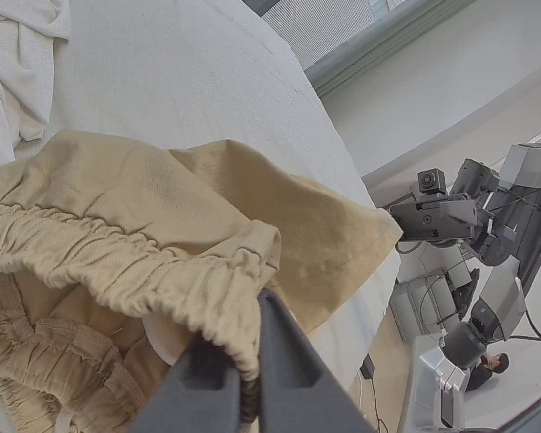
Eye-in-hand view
- How far off is the spot at (x=347, y=305) from whoever took this picture (metres)? A rough figure will do. Digits only.
= 0.5
- What's the camera depth reading for the spot at (x=379, y=37) (metres)? A rough figure will do. Digits only.
= 1.5
- What's the distance to the spot at (x=371, y=169) from the camera position (metres)? A rough figure will do. Digits only.
= 2.0
- What's the camera's distance to the spot at (x=17, y=76) (metres)? A rough figure will do. Digits only.
= 0.1
- Compare the depth of the spot at (x=366, y=364) and the spot at (x=300, y=89); which is closer to the camera?
= spot at (x=300, y=89)
- Work out how far the spot at (x=452, y=160) is from the camera's viewpoint. (in metres) A rough figure will do. Digits only.
= 2.2
- How distant is the spot at (x=17, y=76) from the spot at (x=366, y=364) (metres)? A rough figure will do. Digits only.
= 1.7
